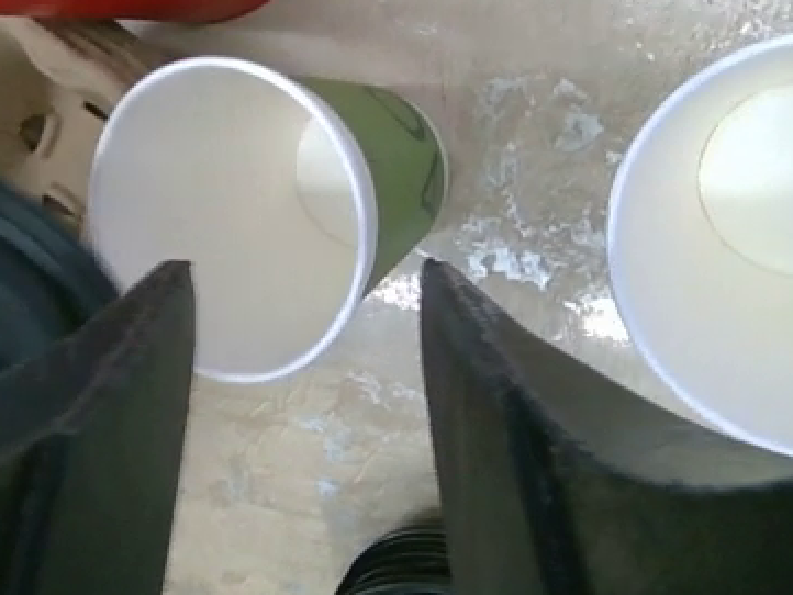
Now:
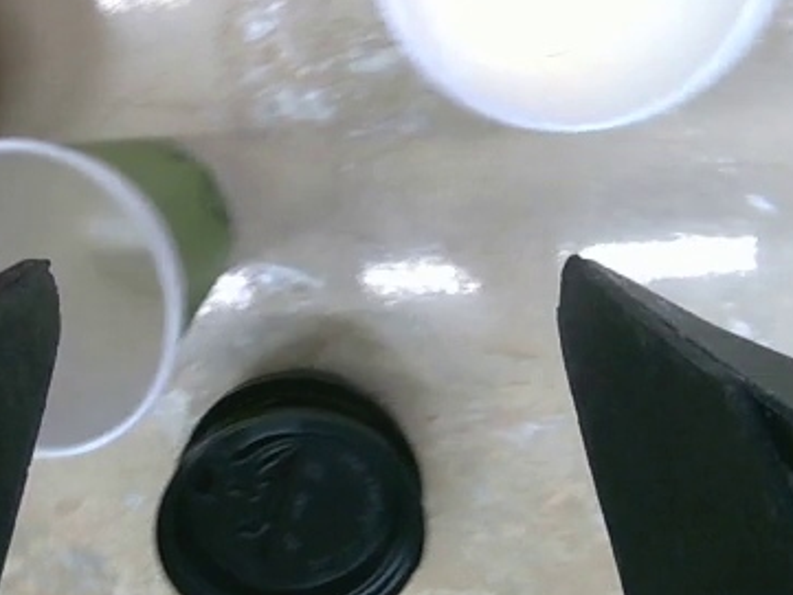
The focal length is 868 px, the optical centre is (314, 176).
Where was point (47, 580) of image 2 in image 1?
out of view
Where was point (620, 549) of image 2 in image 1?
on the gripper
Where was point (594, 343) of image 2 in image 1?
on the gripper
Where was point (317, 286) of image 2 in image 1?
hidden
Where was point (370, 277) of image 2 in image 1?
hidden
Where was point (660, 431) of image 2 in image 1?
on the gripper
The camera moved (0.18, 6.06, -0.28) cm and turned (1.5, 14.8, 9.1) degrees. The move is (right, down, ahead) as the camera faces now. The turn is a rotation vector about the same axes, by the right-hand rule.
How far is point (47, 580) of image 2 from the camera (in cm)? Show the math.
In image 1: out of view, so can't triangulate
Depth by eye ≈ 37.6 cm
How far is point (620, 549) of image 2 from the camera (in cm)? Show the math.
In image 1: it moves with the camera, so can't triangulate
Depth by eye ≈ 11.9 cm
